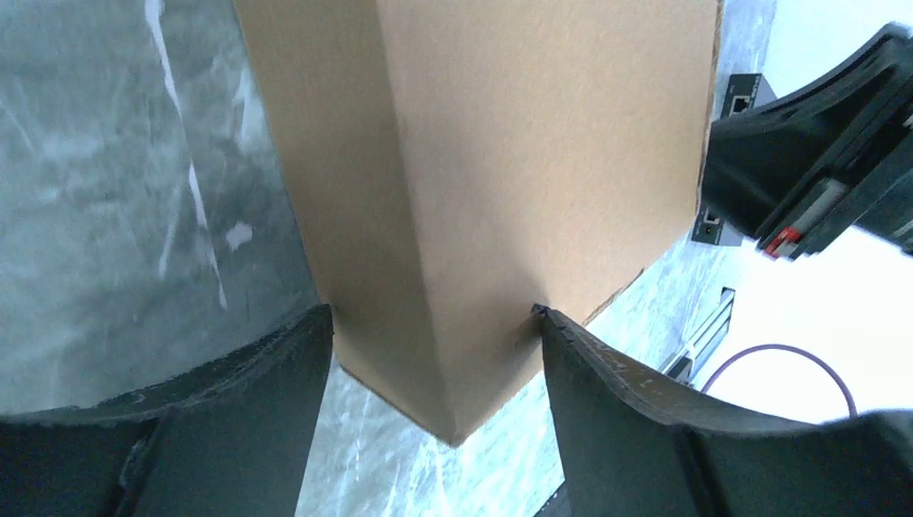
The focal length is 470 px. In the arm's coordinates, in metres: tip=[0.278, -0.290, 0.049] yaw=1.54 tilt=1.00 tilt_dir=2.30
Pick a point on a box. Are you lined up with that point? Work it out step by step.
Box: pixel (489, 124)
Going straight down, the gripper lands at: (436, 315)
Gap right in the image ≈ -0.007 m (as if seen from straight overhead; perspective puts the point's pixel right of the landing spot)
Gap up in the image ≈ 0.059 m
Image right, in the arm's axes = (cos(yaw), sin(yaw)) = (cos(1.54), sin(1.54)) = (0.031, 1.000)
Image up, in the arm's axes = (-sin(yaw), cos(yaw)) = (-1.000, 0.031)
Move = gap right × image right + gap up × image up = -0.007 × (0.031, 1.000) + 0.059 × (-1.000, 0.031) = (-0.059, -0.005) m
New position = tip + move = (0.278, -0.290) + (-0.059, -0.005) = (0.219, -0.295) m
Distance to move = √((-0.059)² + (-0.005)²) = 0.059 m
Lined up (within 0.02 m)? 0.059 ≥ 0.02, so no
